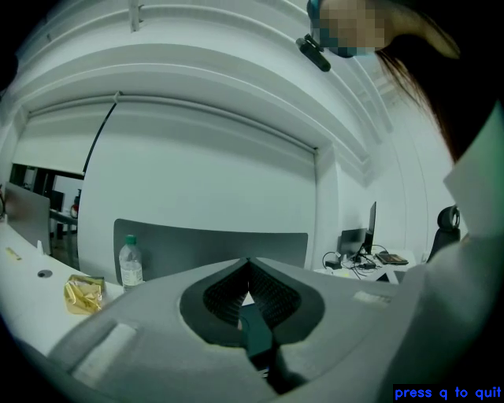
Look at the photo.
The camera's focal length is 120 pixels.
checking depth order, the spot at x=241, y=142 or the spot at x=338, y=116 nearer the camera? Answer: The spot at x=241, y=142 is closer to the camera.
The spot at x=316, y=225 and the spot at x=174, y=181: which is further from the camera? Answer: My answer is the spot at x=316, y=225.
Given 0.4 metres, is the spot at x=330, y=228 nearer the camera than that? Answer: No
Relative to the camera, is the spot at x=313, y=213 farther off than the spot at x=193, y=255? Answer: Yes
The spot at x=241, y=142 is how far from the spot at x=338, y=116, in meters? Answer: The distance is about 1.120 metres.
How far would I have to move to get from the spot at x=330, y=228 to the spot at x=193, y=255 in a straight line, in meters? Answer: They're about 1.005 metres apart.
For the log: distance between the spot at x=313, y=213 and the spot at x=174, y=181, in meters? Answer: The distance is about 1.094 metres.
